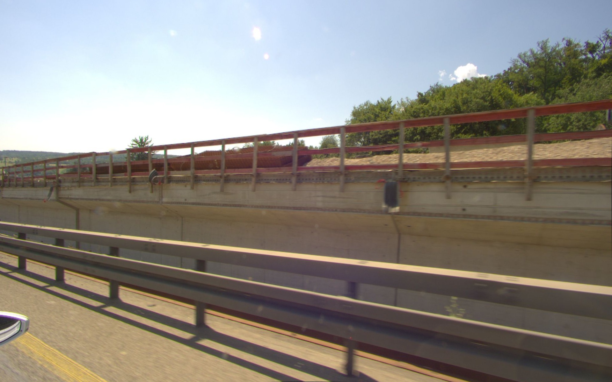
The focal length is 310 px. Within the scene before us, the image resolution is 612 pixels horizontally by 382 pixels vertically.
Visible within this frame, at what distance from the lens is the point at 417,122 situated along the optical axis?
26.1ft

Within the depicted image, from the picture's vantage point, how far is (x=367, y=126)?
28.3 feet

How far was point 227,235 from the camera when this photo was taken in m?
13.1

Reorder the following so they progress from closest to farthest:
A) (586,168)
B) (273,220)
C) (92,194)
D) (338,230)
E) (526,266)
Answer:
1. (586,168)
2. (526,266)
3. (338,230)
4. (273,220)
5. (92,194)

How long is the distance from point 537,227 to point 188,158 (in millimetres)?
13398

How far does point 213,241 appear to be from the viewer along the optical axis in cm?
1353

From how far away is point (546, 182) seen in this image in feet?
22.0

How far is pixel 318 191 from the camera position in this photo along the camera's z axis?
31.3 ft

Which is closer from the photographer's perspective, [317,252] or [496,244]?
[496,244]

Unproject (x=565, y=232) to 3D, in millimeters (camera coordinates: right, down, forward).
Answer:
(5665, 754, 6828)

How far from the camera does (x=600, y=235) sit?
6.56 m

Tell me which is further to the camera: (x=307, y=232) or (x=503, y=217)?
(x=307, y=232)

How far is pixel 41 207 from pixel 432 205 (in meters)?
26.8

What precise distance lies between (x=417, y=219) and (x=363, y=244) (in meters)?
2.29

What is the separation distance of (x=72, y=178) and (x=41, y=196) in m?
4.55

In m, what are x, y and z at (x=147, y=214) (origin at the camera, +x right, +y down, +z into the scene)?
(-8.16, 0.86, 16.02)

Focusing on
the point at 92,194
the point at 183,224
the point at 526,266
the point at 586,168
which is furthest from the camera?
the point at 92,194

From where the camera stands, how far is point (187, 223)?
14348mm

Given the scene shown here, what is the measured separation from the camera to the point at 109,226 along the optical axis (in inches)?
708

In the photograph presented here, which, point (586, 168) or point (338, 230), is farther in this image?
point (338, 230)

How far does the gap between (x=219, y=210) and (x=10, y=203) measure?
2589 cm

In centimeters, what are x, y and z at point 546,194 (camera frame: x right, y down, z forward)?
(518, -6, 675)

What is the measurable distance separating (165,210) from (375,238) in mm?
9871
